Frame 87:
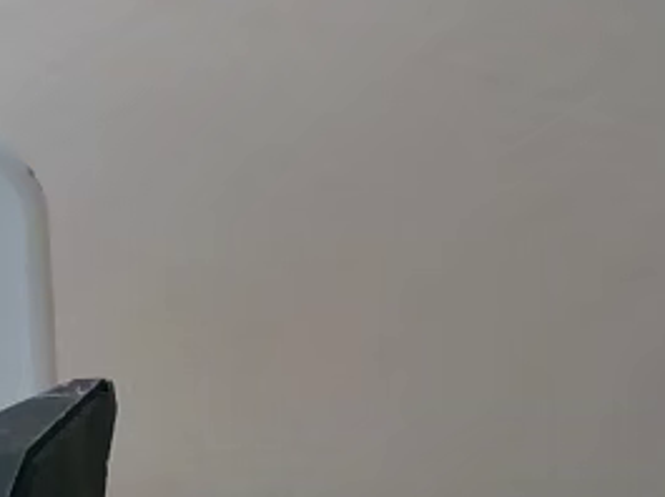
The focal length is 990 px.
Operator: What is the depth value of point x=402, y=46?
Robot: Approx. 53.2 cm.
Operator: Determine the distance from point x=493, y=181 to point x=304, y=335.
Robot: Approx. 12.7 cm.
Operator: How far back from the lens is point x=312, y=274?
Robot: Approx. 34.4 cm.
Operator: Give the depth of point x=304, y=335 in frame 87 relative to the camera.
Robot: Approx. 31.3 cm.
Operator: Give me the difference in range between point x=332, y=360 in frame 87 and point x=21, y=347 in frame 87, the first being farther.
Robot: Approx. 8.1 cm.
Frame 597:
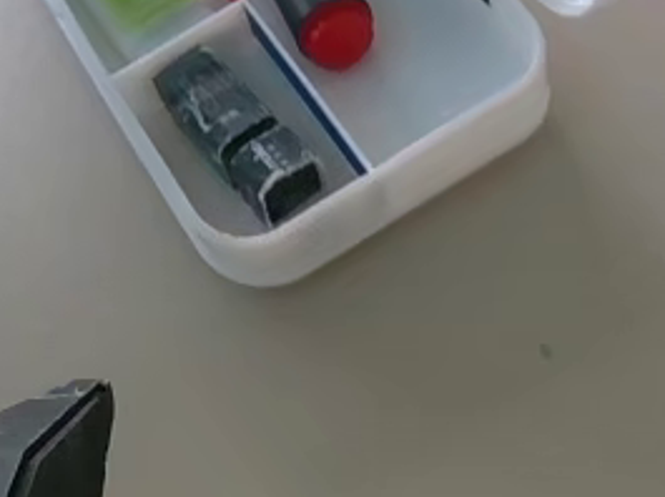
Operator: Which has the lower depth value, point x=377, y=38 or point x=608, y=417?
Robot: Point x=608, y=417.
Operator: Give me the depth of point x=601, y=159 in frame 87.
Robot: Approx. 42.0 cm.
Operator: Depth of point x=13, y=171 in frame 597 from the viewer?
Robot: Approx. 25.1 cm.
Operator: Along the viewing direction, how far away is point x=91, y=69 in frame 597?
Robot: Approx. 24.4 cm.
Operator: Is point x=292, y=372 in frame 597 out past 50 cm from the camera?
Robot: No.
